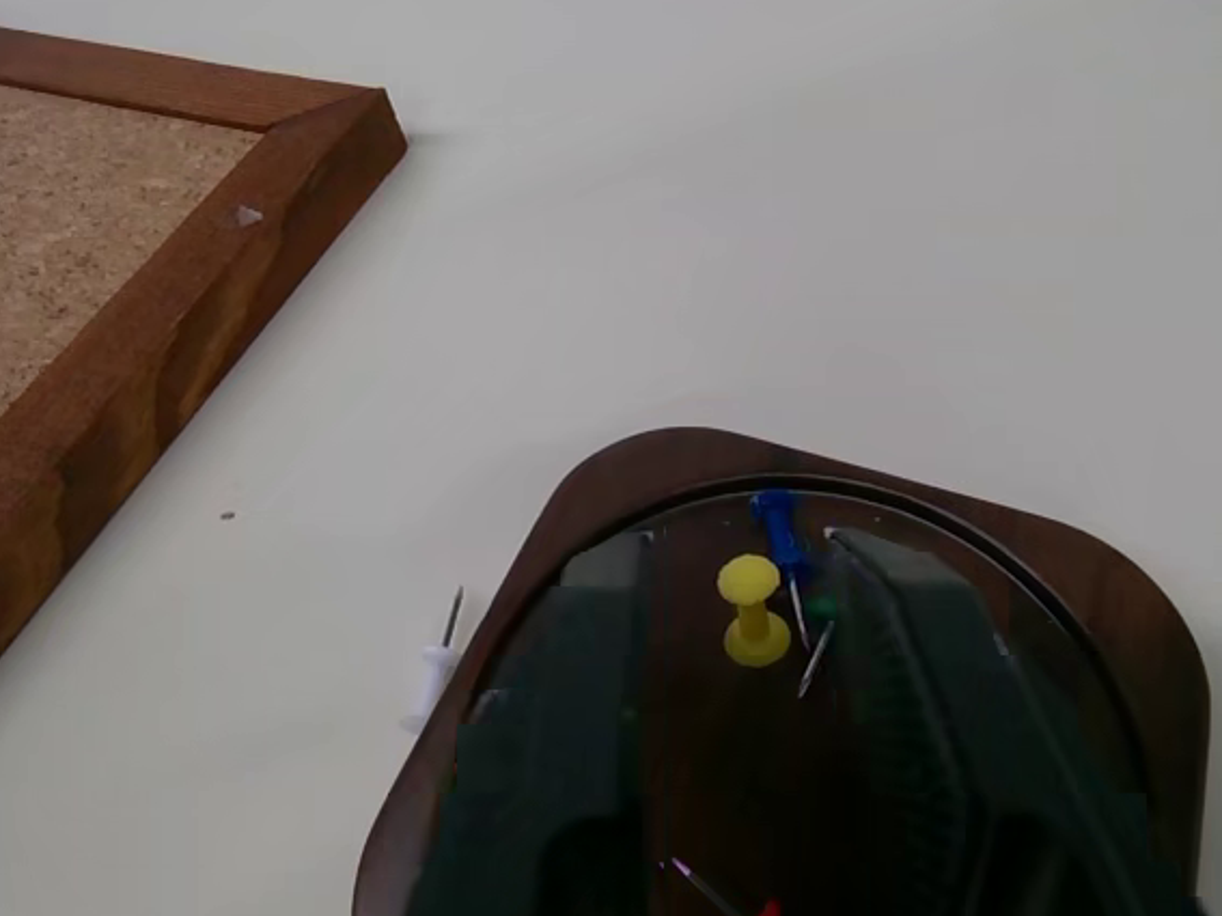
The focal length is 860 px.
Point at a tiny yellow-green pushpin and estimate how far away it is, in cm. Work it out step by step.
Position in the image: (757, 634)
Edges: (748, 554), (760, 666)
Apparent size = sqrt((760 - 748)^2 + (666 - 554)^2) = 113 px
Physical size: about 1.5 cm
Distance = focal length * physical size / apparent size = 860 * 1.5 / 113 = 11.4 cm
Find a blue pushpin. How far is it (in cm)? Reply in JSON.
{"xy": [772, 505], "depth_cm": 12.8}
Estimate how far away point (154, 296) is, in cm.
16.0
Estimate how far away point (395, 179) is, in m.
0.196
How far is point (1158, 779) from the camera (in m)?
0.105
